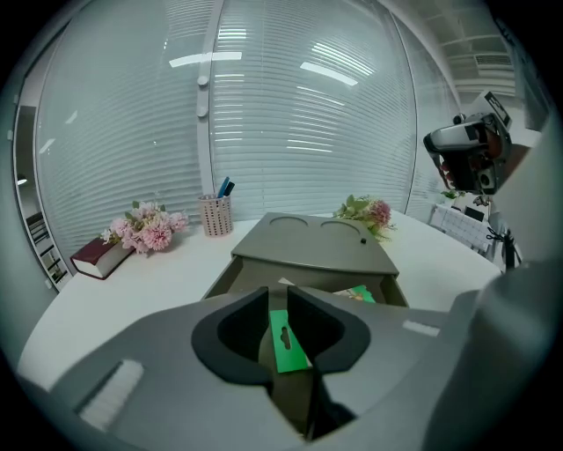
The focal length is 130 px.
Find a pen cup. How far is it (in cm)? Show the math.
Pixel: (215, 217)
Opposite edges: (201, 216), (231, 213)
Apparent size = √((231 - 201)² + (216 - 213)²) = 30 px
Actual size ≈ 7.3 cm
Depth = focal length × actual size / apparent size = 130 × 7.3 / 30 = 31.6 cm
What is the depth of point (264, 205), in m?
0.450
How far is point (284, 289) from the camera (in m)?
0.172
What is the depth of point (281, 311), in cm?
13.7
